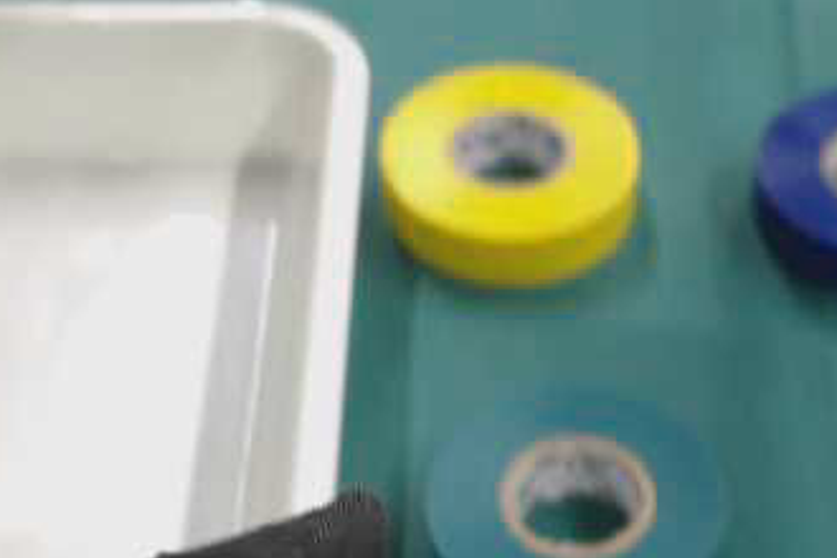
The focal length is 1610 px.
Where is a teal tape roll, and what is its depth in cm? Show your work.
Pixel: (574, 506)
Edge pixels: (429, 521), (726, 521)
Size in pixels = 726 - 429 = 297 px
Physical size ≈ 7.1 cm
Depth = focal length × physical size / size in pixels = 1610 × 7.1 / 297 = 38.5 cm
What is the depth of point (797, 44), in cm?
53.5
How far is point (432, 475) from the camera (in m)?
0.393
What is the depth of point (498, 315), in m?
0.447
